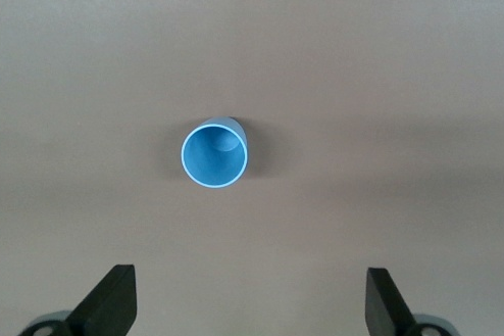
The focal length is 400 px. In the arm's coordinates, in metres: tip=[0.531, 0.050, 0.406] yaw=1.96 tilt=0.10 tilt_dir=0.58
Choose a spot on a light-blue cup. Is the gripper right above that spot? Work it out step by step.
Light-blue cup: pixel (213, 151)
Going straight down, the gripper lands at: (265, 113)
Gap right in the image ≈ -0.074 m
Gap up in the image ≈ -0.051 m
Image right, in the arm's axes = (cos(yaw), sin(yaw)) = (cos(1.96), sin(1.96)) = (-0.379, 0.925)
Image up, in the arm's axes = (-sin(yaw), cos(yaw)) = (-0.925, -0.379)
Move = gap right * image right + gap up * image up = -0.074 * (-0.379, 0.925) + (-0.051) * (-0.925, -0.379) = (0.075, -0.049) m
New position = tip + move = (0.531, 0.050) + (0.075, -0.049) = (0.606, 0.001) m
Distance to move = sqrt(0.075^2 + (-0.049)^2) = 0.090 m
Lined up (within 0.02 m)? 0.090 >= 0.02, so no
